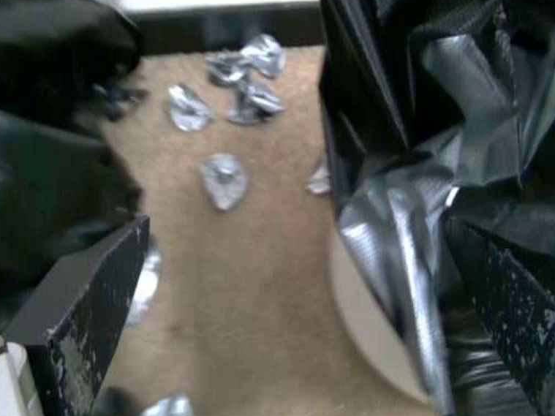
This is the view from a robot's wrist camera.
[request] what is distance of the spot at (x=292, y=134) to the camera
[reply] Roughly 46.0 centimeters.
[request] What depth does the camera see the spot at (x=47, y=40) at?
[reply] Roughly 28.1 centimeters.
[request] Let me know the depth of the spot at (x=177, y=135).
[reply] Roughly 44.2 centimeters.
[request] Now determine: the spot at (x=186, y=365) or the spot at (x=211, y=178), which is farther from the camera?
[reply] The spot at (x=211, y=178).
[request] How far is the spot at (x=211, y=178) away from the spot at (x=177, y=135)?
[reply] Roughly 6.8 centimeters.
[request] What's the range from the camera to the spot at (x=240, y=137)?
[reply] Roughly 45.0 centimeters.
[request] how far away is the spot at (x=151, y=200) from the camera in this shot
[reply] Roughly 39.7 centimeters.
